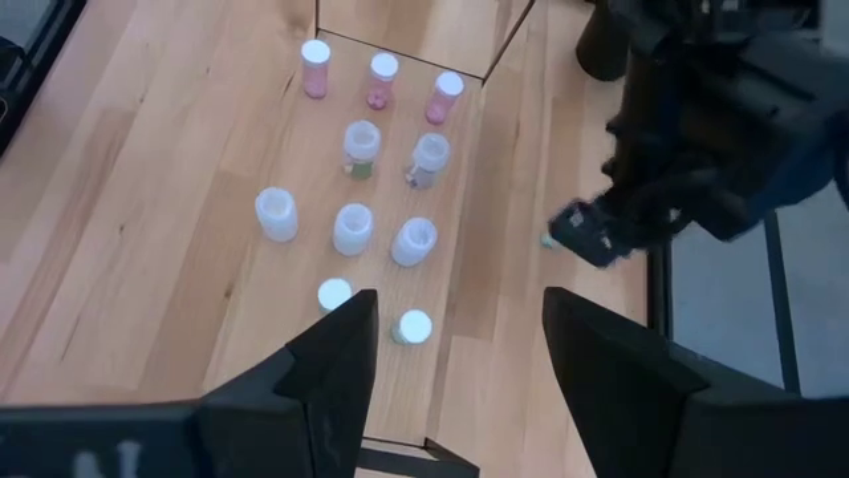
If we only count the gripper's forward direction, how far is the pink bottle at (449, 81) from the fingertips (cm)? Return JSON. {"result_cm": 36}
